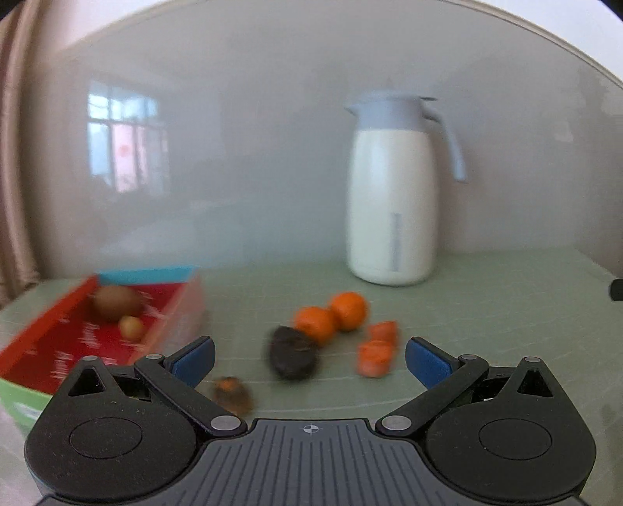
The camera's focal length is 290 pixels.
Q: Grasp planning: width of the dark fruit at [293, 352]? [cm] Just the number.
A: 4.1
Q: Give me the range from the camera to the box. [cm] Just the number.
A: 25.5
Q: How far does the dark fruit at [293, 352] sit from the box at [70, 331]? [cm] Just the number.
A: 27.3
